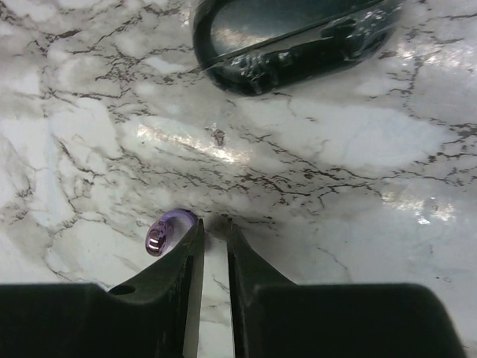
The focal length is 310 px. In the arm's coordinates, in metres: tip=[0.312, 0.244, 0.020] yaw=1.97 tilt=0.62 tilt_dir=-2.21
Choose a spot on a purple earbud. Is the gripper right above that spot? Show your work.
Purple earbud: at (164, 232)
Spot straight below the gripper: (219, 226)
Error right in the image ≈ -0.026 m
Error up in the image ≈ -0.002 m
Image right, in the arm's axes = (cos(yaw), sin(yaw)) = (cos(1.97), sin(1.97)) = (-0.389, 0.921)
Image up, in the arm's axes = (-sin(yaw), cos(yaw)) = (-0.921, -0.389)
Move = error right * image right + error up * image up = -0.026 * (-0.389, 0.921) + (-0.002) * (-0.921, -0.389) = (0.012, -0.023) m
New position = tip + move = (0.312, 0.244) + (0.012, -0.023) = (0.324, 0.221) m
Length of the move = sqrt(0.012^2 + (-0.023)^2) = 0.026 m
Lined up (within 0.02 m)? 0.026 >= 0.02, so no
